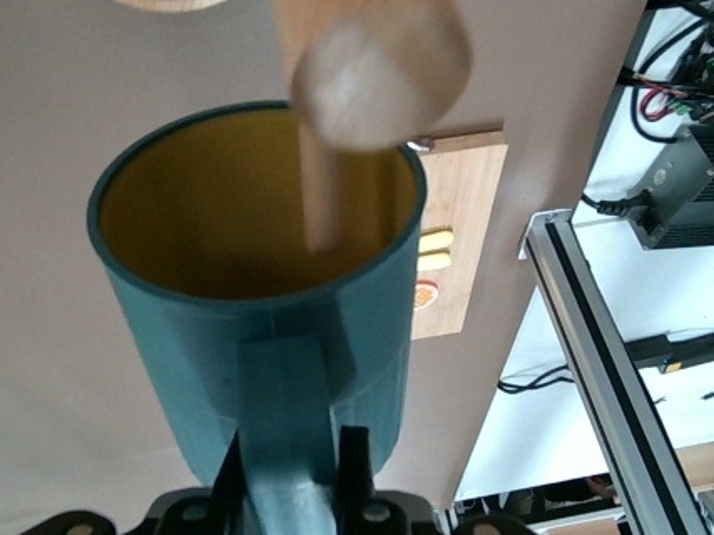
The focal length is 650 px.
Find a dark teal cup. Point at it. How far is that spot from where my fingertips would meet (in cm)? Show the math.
Where the fingertips would meet: pixel (300, 488), depth ≈ 16.4 cm
Dark teal cup: pixel (275, 343), depth ≈ 12.8 cm
Forward = object depth − fingertip depth = 12.8 − 16.4 = -3.6 cm
Right of the fingertips ≈ -0.3 cm
Down from the fingertips ≈ -4.2 cm
Straight-line distance = √(forward² + right² + down²) = √((-3.6)² + (-0.3)² + (-4.2)²) = 5.5 cm
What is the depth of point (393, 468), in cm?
129.0
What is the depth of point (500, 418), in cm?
114.6
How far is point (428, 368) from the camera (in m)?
0.90
